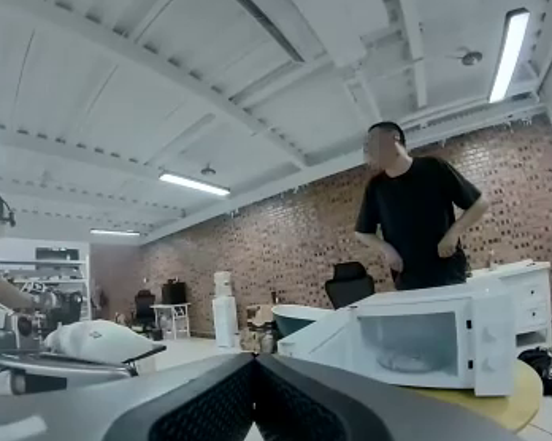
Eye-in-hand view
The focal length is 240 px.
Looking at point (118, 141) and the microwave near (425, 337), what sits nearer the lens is the microwave near (425, 337).
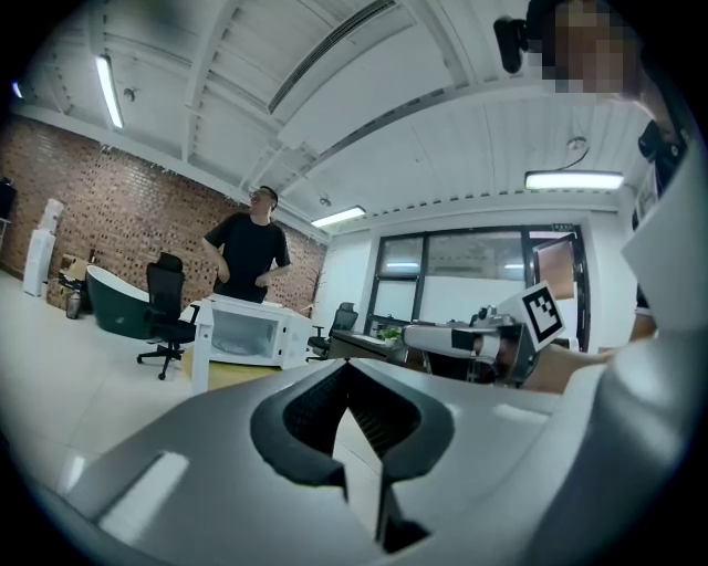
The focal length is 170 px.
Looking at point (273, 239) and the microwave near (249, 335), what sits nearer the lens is the microwave near (249, 335).
